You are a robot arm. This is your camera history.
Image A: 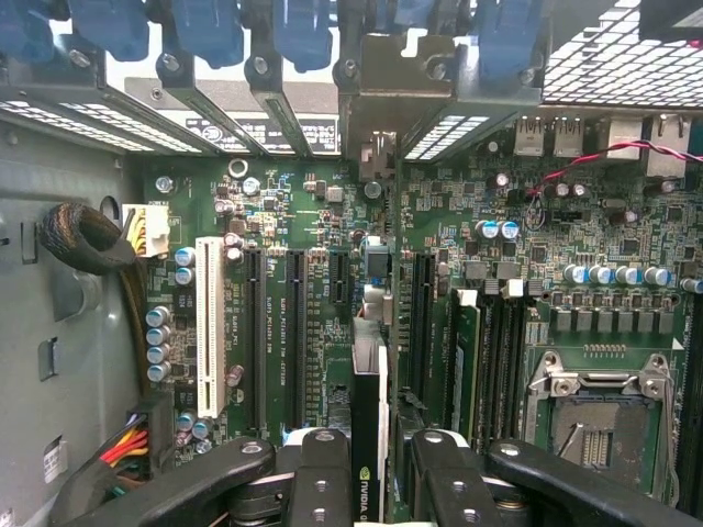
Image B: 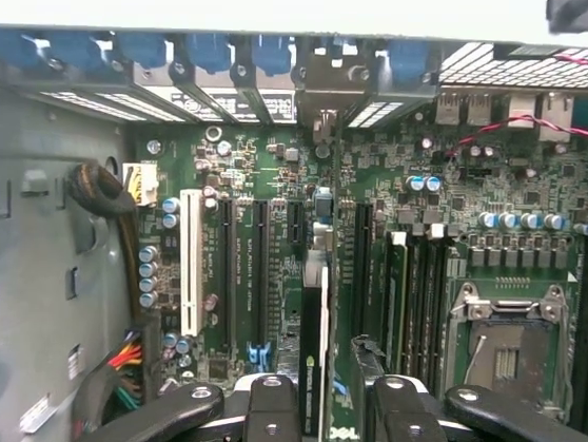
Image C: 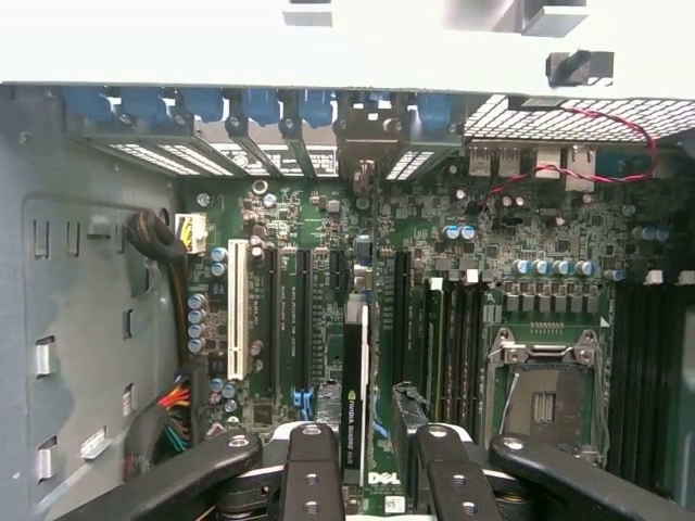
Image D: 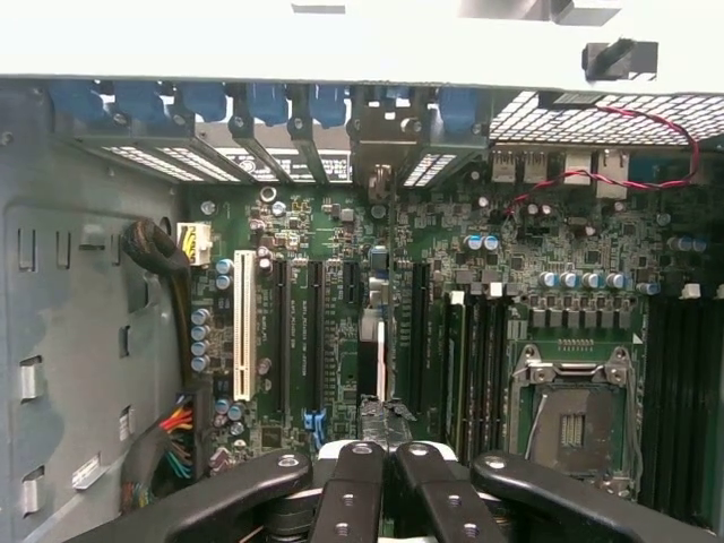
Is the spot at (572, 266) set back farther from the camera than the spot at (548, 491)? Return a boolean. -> true
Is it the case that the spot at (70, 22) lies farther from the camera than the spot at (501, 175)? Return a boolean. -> false
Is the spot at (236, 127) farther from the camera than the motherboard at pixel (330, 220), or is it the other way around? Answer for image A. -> the motherboard at pixel (330, 220)
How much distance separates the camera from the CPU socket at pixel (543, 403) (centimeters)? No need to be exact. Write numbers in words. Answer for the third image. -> twenty-eight centimetres
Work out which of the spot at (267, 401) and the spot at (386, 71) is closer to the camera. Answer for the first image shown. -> the spot at (386, 71)
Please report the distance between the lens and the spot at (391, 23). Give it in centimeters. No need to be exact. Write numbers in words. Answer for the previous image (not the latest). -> twenty-eight centimetres
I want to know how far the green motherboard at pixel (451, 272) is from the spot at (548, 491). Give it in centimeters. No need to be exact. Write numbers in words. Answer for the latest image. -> eighteen centimetres
